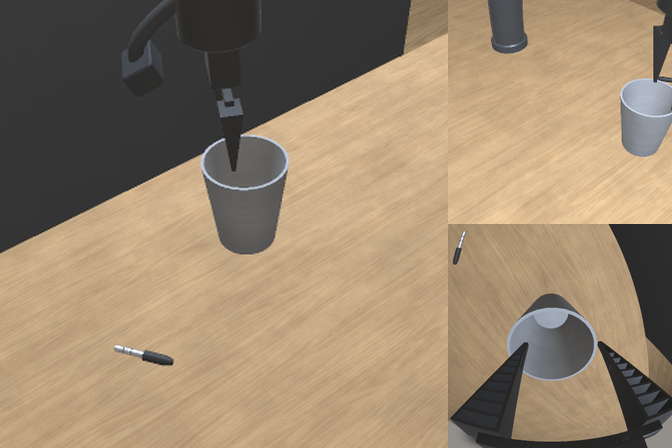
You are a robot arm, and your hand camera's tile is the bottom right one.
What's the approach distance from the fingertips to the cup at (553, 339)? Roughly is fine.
8 centimetres.

